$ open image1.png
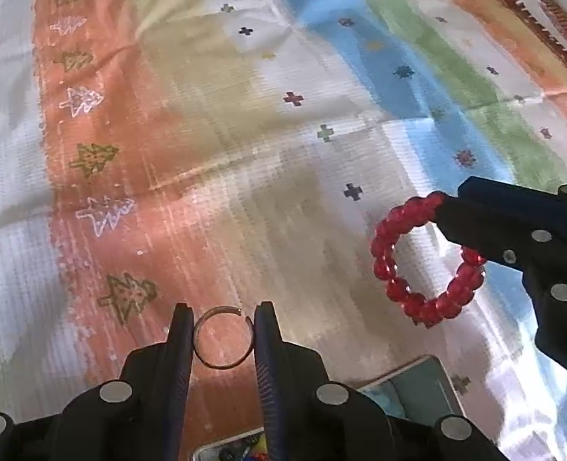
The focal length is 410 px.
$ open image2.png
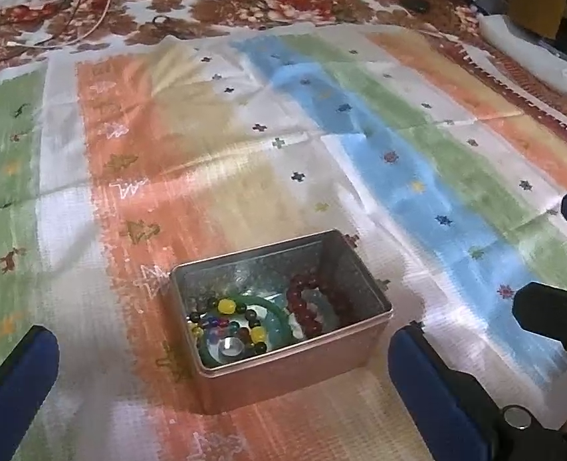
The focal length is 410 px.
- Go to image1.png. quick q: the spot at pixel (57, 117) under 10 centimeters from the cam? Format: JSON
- {"answer": false}
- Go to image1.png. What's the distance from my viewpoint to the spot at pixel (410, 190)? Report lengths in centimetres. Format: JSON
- {"answer_cm": 33.6}
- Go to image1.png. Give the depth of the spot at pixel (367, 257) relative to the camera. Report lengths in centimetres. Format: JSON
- {"answer_cm": 30.6}
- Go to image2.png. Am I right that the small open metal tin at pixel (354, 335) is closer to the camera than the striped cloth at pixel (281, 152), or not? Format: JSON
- {"answer": true}
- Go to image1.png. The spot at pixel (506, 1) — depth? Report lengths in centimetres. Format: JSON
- {"answer_cm": 65.2}
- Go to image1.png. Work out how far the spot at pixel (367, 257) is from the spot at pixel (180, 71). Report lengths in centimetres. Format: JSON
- {"answer_cm": 24.4}
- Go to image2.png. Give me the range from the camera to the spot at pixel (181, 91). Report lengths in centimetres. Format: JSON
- {"answer_cm": 59.4}
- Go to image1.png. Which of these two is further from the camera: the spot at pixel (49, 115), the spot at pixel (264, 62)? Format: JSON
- {"answer": "spot at pixel (264, 62)"}
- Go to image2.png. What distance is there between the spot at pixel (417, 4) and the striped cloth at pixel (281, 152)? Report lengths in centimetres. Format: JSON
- {"answer_cm": 89.7}
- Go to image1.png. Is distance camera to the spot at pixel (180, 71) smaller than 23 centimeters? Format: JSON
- {"answer": false}
